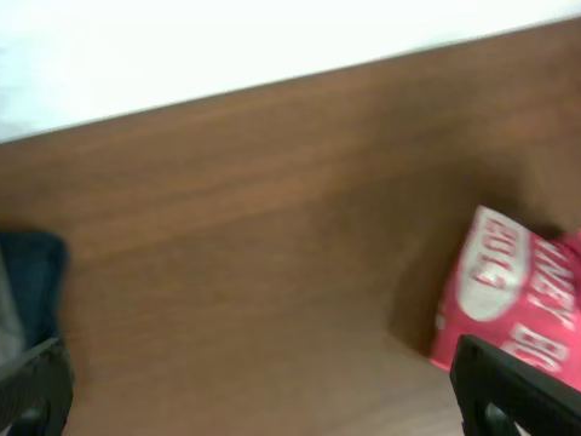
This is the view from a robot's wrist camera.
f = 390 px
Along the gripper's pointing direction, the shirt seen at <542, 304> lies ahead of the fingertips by two hundred twenty-four millimetres.
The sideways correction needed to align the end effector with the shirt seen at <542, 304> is two hundred sixty-two millimetres to the right.
